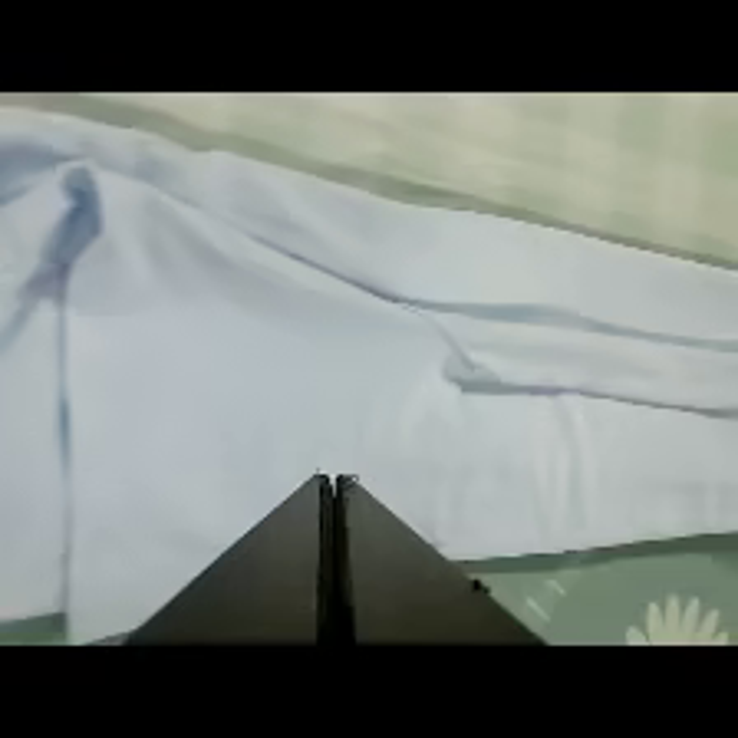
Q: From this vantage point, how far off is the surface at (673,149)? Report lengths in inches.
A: ~18.8 inches
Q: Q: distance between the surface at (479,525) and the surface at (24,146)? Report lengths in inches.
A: ~10.6 inches
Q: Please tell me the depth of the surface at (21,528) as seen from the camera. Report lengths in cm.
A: ~29.2 centimeters
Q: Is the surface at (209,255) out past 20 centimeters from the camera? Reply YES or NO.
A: YES
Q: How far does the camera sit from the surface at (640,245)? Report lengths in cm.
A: ~46.5 centimeters
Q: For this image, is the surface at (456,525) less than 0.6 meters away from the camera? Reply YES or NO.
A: YES
